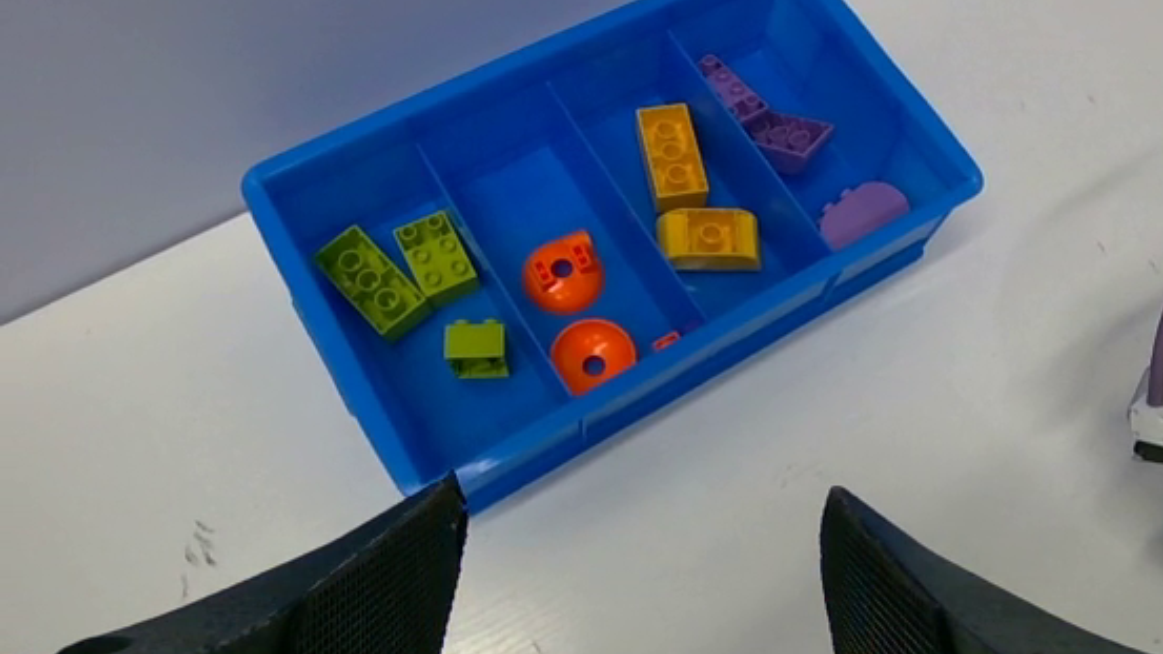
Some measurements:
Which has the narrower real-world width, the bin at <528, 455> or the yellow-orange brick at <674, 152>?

yellow-orange brick

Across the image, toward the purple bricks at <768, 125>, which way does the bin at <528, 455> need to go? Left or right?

right

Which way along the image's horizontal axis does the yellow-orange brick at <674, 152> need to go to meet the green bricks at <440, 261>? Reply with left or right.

left

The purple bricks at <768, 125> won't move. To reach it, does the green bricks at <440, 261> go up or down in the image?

up

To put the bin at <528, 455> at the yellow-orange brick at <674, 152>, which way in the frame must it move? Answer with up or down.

up

